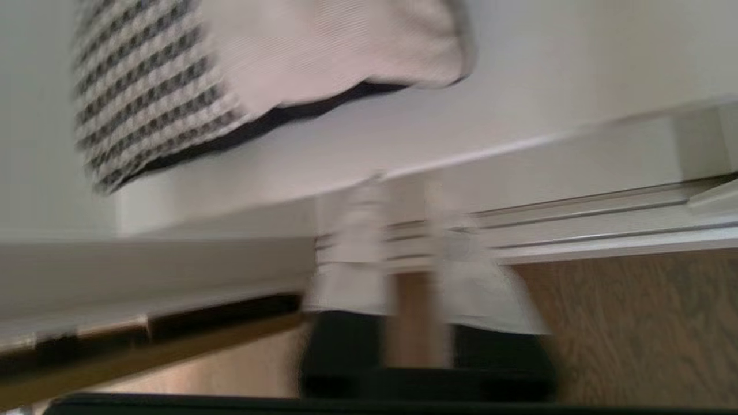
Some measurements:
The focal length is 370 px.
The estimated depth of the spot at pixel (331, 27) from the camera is 8 inches.
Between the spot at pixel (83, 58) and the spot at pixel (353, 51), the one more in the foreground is the spot at pixel (353, 51).
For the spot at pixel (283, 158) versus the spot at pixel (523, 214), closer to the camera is the spot at pixel (283, 158).
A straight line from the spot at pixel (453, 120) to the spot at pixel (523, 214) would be 18 inches long.
